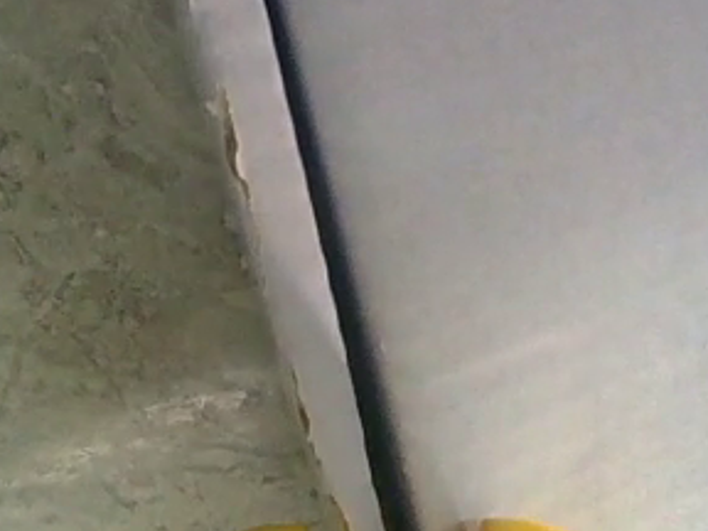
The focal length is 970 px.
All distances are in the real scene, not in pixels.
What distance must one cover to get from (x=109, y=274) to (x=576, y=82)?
55mm

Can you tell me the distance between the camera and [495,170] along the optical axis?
85 millimetres

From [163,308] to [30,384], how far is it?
17 mm

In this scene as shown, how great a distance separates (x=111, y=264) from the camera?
108mm

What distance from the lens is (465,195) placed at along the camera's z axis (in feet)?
0.279

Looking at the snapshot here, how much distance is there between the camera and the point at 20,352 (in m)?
0.108

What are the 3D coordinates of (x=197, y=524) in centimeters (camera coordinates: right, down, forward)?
(-1.9, 3.2, 12.3)

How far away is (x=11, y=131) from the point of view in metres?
0.101

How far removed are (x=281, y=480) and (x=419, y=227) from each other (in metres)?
0.052

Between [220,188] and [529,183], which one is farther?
[220,188]

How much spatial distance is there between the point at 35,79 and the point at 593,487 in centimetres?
7.0

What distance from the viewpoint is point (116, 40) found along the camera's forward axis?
0.101 m

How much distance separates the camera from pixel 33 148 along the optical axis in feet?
0.334

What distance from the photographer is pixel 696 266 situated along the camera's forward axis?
0.303 feet

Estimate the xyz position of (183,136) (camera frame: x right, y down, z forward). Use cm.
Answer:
(-1.9, -1.4, 10.7)

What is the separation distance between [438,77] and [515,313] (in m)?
0.023

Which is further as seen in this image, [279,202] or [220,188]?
[220,188]

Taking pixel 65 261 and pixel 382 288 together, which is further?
pixel 65 261

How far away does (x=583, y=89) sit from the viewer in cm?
8.6

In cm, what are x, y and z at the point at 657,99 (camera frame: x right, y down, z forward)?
(2.8, -1.5, 8.7)

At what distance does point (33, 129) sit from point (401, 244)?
4.3cm
